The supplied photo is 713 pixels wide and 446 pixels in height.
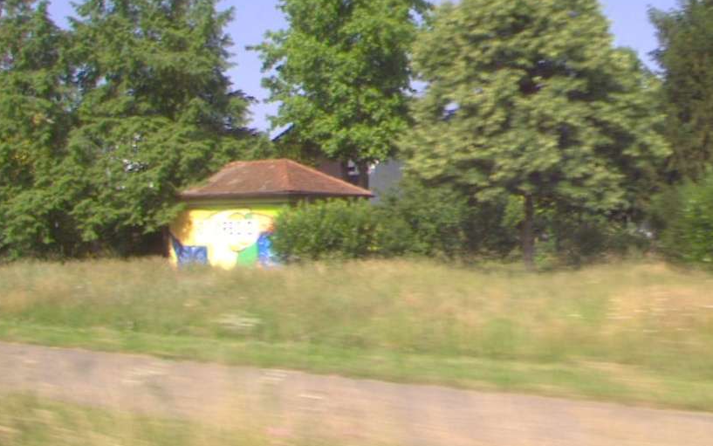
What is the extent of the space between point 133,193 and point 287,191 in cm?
645

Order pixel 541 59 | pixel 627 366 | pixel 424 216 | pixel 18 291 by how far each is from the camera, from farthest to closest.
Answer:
pixel 424 216, pixel 541 59, pixel 18 291, pixel 627 366

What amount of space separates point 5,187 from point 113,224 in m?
5.83

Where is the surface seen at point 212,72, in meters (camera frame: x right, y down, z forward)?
(-4.80, -4.96, 30.96)

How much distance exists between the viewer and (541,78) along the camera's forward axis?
16.6 m

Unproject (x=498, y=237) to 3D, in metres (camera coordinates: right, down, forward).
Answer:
(4.72, 0.47, 28.09)

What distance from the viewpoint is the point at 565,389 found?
7.37 m

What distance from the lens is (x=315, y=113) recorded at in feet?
115

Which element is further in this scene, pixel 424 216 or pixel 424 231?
pixel 424 231

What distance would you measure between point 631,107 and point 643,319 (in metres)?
8.91

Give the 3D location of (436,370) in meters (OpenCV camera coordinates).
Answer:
(0.81, 1.41, 8.47)

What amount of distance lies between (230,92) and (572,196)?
68.8ft

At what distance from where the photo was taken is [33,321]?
47.4 feet

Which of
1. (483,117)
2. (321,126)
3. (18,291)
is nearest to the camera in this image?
(18,291)

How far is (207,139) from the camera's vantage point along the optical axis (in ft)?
103

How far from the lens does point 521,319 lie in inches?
372

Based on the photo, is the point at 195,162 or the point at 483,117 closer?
the point at 483,117

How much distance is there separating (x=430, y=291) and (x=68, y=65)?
22.2 metres

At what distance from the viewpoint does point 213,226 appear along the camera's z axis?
99.2ft

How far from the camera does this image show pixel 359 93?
32901mm

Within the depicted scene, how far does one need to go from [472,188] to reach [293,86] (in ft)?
65.2

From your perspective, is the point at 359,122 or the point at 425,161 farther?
the point at 359,122

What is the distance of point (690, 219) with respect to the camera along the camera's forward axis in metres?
16.7
